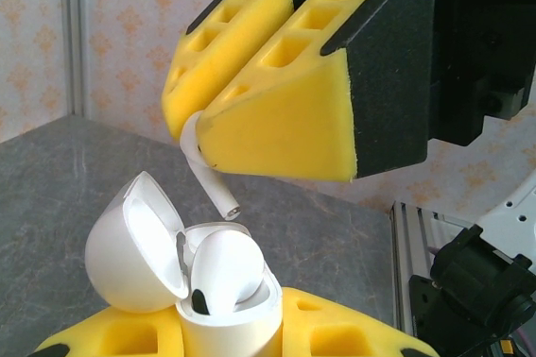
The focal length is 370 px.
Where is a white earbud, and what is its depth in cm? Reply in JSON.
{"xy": [228, 265], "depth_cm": 7.7}
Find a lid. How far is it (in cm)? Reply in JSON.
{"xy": [131, 261], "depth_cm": 7.0}
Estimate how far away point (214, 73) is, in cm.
11.1
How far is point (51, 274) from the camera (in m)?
0.440
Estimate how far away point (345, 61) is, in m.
0.079
